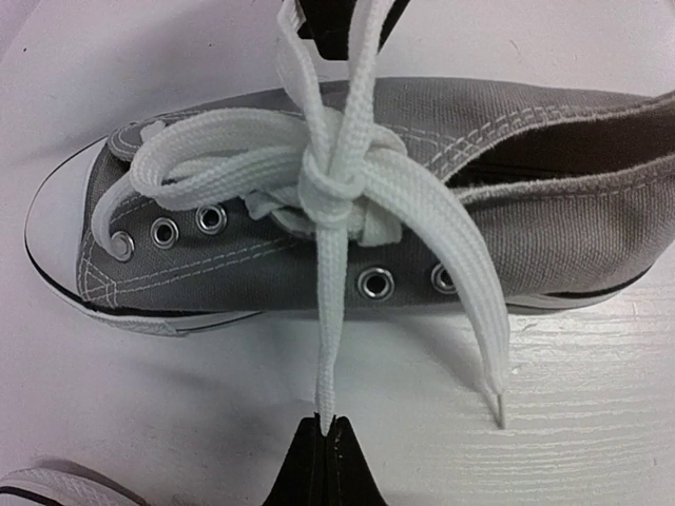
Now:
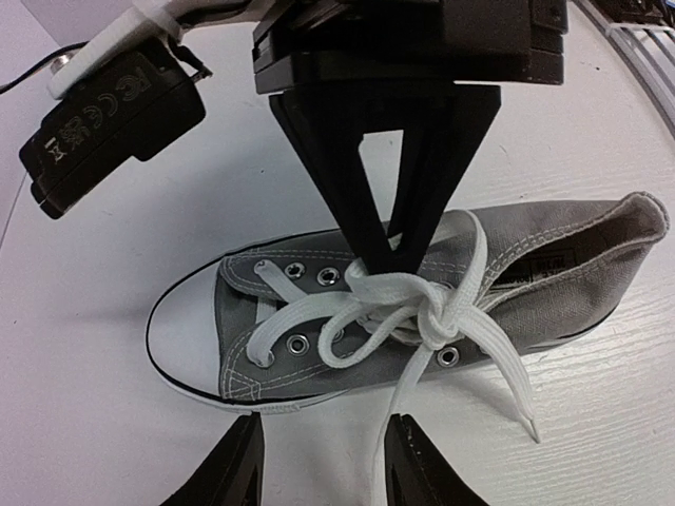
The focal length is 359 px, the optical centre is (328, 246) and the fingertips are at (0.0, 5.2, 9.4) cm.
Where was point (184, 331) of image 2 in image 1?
[55, 210]
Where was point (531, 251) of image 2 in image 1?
[537, 129]
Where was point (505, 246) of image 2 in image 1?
[495, 113]
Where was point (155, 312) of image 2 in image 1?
[39, 192]
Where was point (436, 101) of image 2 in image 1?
out of view
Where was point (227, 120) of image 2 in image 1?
out of view
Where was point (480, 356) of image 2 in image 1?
[434, 295]
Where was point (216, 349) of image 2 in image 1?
[79, 233]
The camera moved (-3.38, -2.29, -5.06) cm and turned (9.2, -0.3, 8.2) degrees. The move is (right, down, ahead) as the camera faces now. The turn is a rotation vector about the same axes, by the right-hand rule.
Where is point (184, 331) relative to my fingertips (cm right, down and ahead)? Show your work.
Same point in image 1: (55, 210)
Lens distortion: too large to triangulate
Depth ≈ 16.1 cm
Right of the camera ≈ -7.0 cm
Down from the camera ≈ 4.1 cm
From the fingertips = (right, down, depth) - fingertips = (-7.0, 4.1, 16.1) - (0.0, 5.2, 9.4) = (-7.0, -1.1, 6.7) cm
Between the fingers? no
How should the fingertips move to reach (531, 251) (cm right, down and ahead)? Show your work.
Same point in image 1: (537, 129)
Lens distortion: too large to triangulate
Depth ≈ 12.6 cm
Right of the camera ≈ 8.0 cm
Down from the camera ≈ 0.2 cm
From the fingertips = (right, down, depth) - fingertips = (8.0, 0.2, 12.6) - (0.0, 5.2, 9.4) = (8.0, -5.0, 3.2) cm
Between the fingers? no
